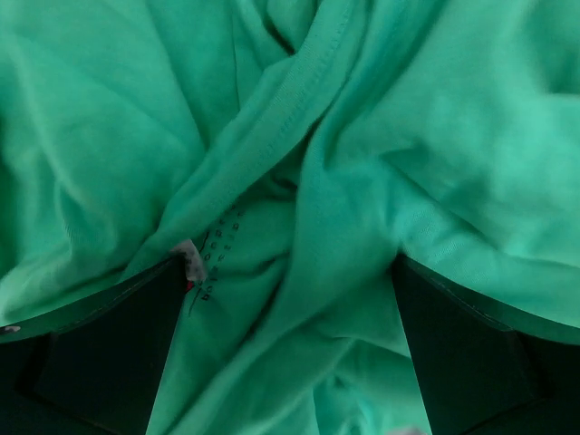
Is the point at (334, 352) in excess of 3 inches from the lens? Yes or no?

Yes

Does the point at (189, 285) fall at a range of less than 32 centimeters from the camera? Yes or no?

Yes

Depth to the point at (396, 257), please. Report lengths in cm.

Maybe 13.3 centimeters.

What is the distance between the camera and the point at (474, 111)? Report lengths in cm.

Its depth is about 10.7 centimeters.

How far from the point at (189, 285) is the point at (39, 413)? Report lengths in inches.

It comes to 2.5 inches.

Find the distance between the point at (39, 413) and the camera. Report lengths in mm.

67 millimeters from the camera.

